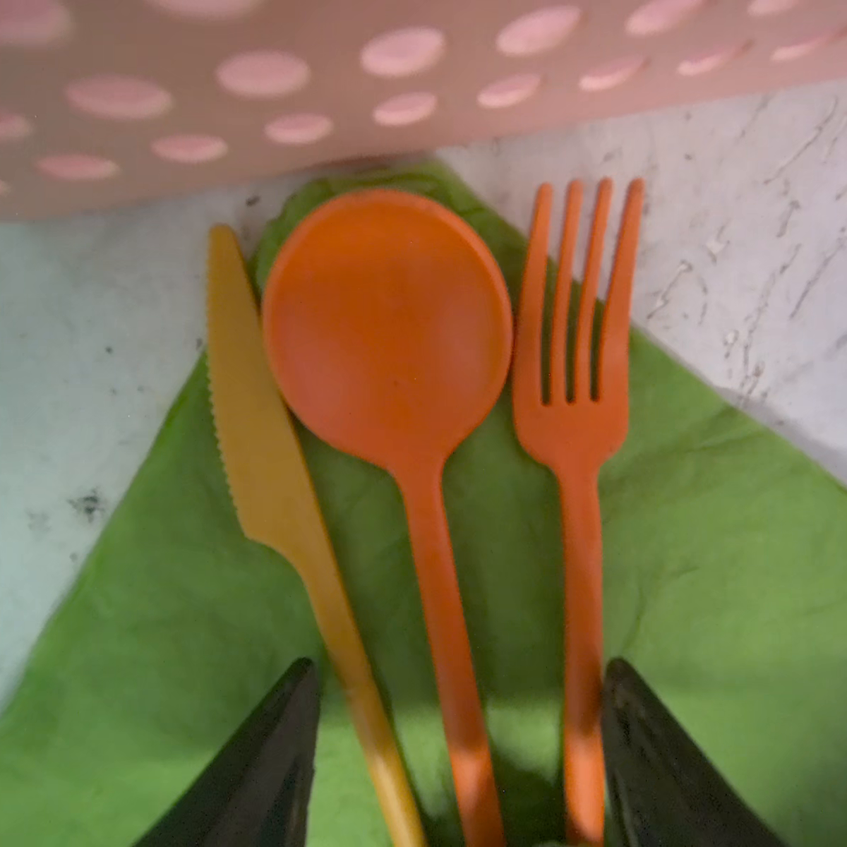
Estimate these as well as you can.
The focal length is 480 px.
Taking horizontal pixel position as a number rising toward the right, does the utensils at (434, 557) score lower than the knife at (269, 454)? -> no
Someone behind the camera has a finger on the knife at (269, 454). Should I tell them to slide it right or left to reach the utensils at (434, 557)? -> right
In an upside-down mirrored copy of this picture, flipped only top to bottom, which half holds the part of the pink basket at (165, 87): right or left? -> left
